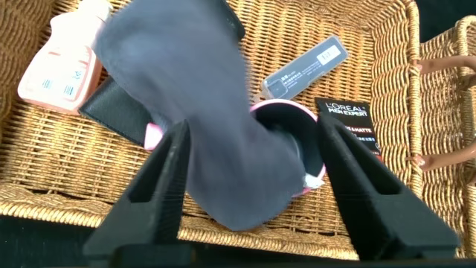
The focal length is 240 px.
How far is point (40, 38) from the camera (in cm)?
23.4
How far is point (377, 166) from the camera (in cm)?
8.7
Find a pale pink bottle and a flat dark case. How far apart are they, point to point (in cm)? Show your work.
Pale pink bottle: at (64, 60), depth: about 21.7 cm
Flat dark case: at (111, 112), depth: about 20.5 cm
Offset in the image plane: about 6.9 cm
Depth offset = 21.7 - 20.5 = 1.2 cm
Straight-line distance = sqrt(offset in the image plane^2 + depth offset^2) = sqrt(6.9^2 + 1.2^2) = 7.0 cm
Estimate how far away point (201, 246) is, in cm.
23.9
